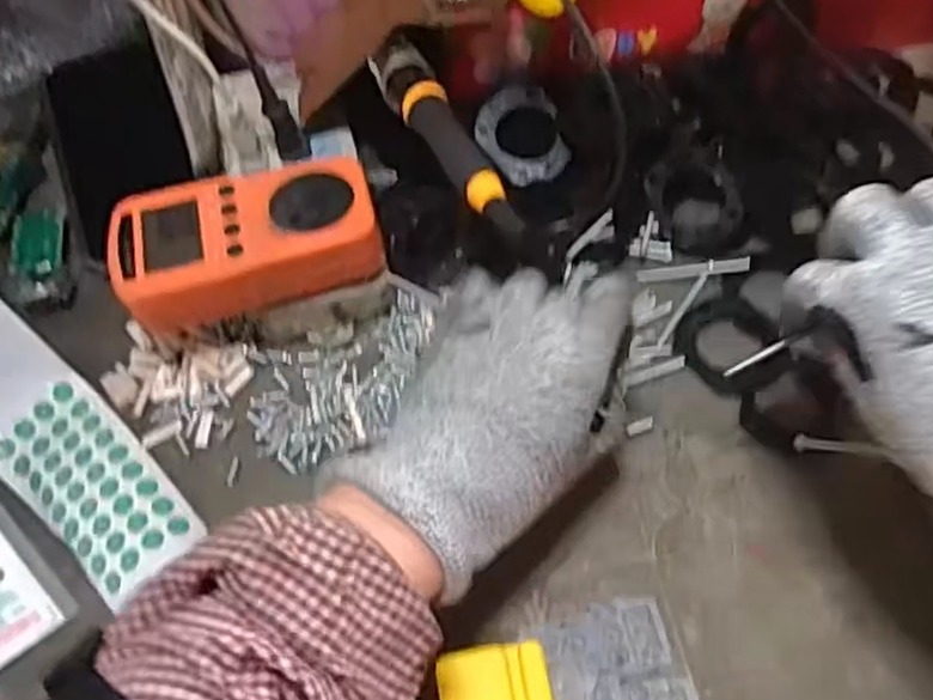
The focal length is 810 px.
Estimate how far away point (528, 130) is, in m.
0.47
